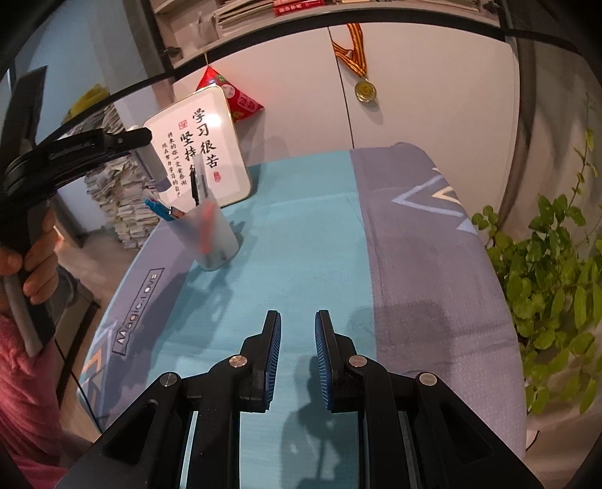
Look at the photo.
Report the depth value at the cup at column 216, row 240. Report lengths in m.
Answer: Close to 0.284 m.
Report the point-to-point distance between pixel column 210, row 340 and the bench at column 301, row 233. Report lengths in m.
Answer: My estimate is 0.178 m.
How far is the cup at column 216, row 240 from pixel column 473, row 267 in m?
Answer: Just about 0.311 m.
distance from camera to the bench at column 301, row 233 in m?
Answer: It's 0.311 m away.
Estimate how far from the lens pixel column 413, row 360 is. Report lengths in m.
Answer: Around 0.166 m.
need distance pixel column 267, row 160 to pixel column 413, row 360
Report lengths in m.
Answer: I get 0.694 m.
